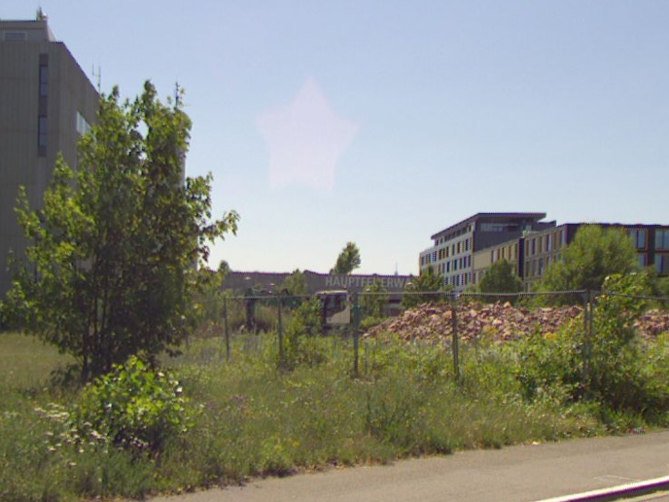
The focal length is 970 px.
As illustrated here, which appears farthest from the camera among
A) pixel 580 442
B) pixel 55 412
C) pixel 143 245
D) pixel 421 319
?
pixel 421 319

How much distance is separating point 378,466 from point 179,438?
7.01 ft

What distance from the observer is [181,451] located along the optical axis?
8.65 meters

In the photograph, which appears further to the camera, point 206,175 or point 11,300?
point 206,175

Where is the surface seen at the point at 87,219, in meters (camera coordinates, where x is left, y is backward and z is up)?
(3.92, -15.01, 0.50)

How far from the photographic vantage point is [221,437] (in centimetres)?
883

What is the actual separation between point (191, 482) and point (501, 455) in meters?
4.06

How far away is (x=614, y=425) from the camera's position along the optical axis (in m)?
13.9

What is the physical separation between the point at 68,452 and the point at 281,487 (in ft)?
6.38

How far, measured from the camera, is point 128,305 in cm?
1653

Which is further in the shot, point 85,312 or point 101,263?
point 85,312

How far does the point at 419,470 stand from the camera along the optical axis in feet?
31.8

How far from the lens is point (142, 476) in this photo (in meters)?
7.94

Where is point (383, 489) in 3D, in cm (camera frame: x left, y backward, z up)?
(-43, -854, -204)

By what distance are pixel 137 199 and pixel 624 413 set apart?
8.36 meters

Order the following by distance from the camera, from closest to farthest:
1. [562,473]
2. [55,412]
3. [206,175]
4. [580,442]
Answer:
[55,412] < [562,473] < [580,442] < [206,175]

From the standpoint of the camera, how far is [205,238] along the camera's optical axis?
1718 cm

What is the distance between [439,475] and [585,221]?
226 ft

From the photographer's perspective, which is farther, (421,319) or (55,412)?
(421,319)

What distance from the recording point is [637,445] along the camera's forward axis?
1236 centimetres

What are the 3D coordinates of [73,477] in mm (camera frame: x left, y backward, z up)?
(2173, -7743, -1803)

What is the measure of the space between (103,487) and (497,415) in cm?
658

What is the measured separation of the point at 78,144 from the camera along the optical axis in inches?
652
